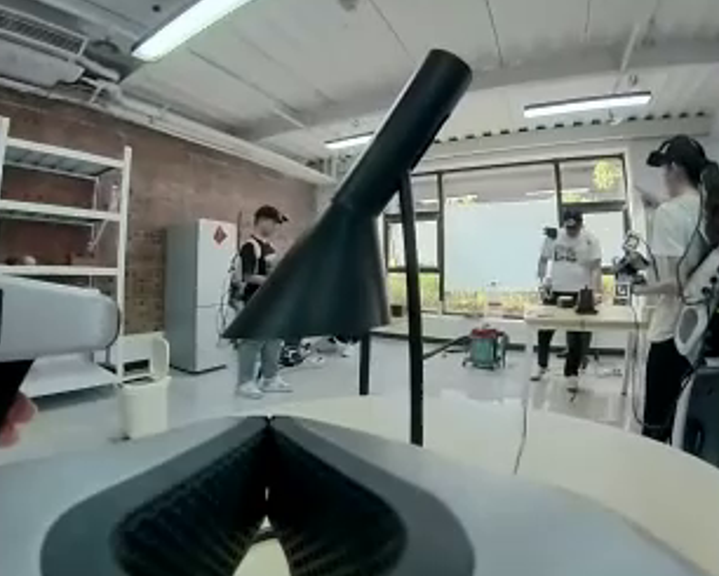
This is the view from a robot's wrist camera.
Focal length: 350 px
### Hey, which is nearer the camera, the point at 139,184 or the point at 478,163?
the point at 139,184

### Am I right that the point at 34,116 is closer to the camera than the point at 360,219, or not?
no

### How far from the camera would you say the point at 327,55 is, in meters?
about 2.47 metres

### How much distance separates the camera from the point at 135,222, in meters?
about 2.71 metres

### distance camera the point at 417,15
Use meters.
about 2.03 metres

### Please compute the straight-line distance between the point at 139,184 and the point at 327,55. Use meters.
about 2.04 metres

